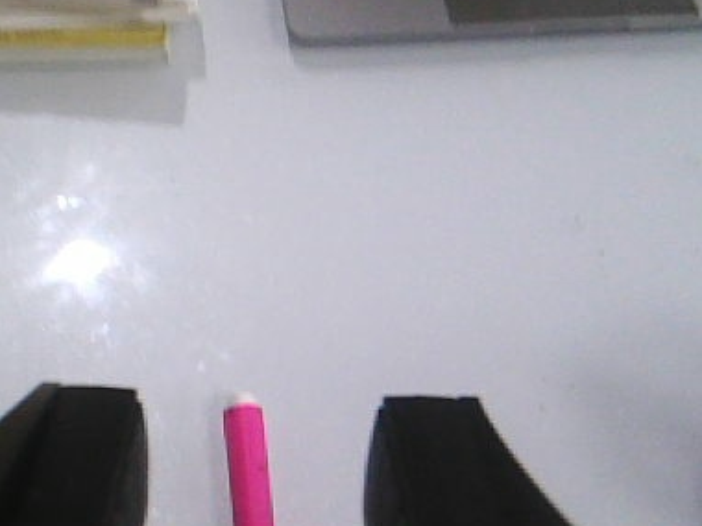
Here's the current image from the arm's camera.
(1) Can you tell how much farther the camera is from the surface at (667, 305) than from the surface at (527, 501)?
Solution: 328 mm
(2) Which has the larger distance to the camera, the surface at (156, 466) or the surface at (161, 8)?
Solution: the surface at (161, 8)
(3) I'm trying to figure out if the surface at (527, 495) or the surface at (91, 6) is closer to the camera. Which?
Solution: the surface at (527, 495)
(4) How far does the surface at (85, 178) lie from the point of view of this shot?
Solution: 410 mm
